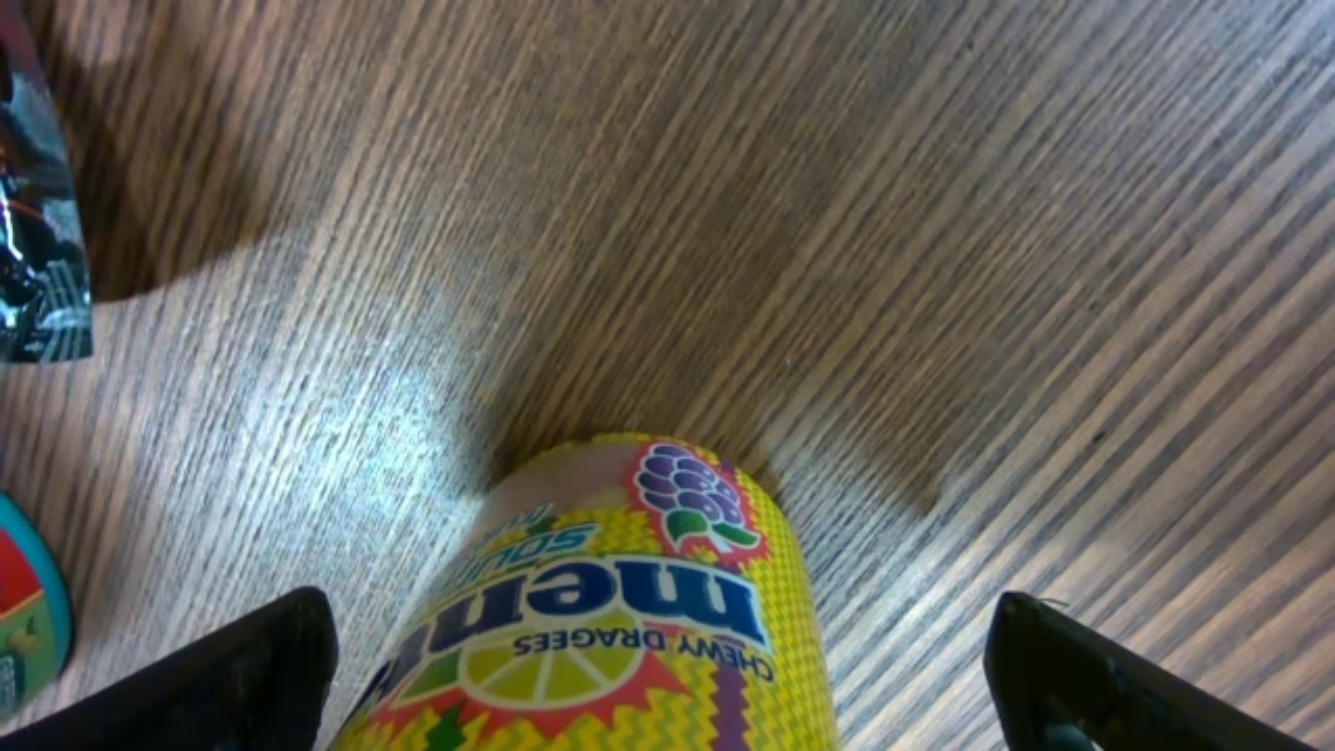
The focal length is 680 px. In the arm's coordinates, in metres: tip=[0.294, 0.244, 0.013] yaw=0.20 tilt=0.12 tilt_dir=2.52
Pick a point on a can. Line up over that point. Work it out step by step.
Can: pixel (610, 633)
Where the gripper would land: (672, 530)
Error right in the picture: about -0.003 m
Error up in the picture: about 0.016 m (measured parallel to the ground, though from here the point appears below the landing spot)
Picture right, in the arm's axes = (cos(yaw), sin(yaw)) = (cos(0.20), sin(0.20)) = (0.980, 0.199)
Picture up, in the arm's axes = (-sin(yaw), cos(yaw)) = (-0.199, 0.980)
Move = error right * picture right + error up * picture up = -0.003 * (0.980, 0.199) + 0.016 * (-0.199, 0.980) = (-0.006, 0.015) m
Target = tip + move = (0.294, 0.244) + (-0.006, 0.015) = (0.288, 0.259) m
Length of the move = sqrt((-0.006)^2 + 0.015^2) = 0.016 m
Already lined up (within 0.02 m)? 0.016 < 0.02, so yes
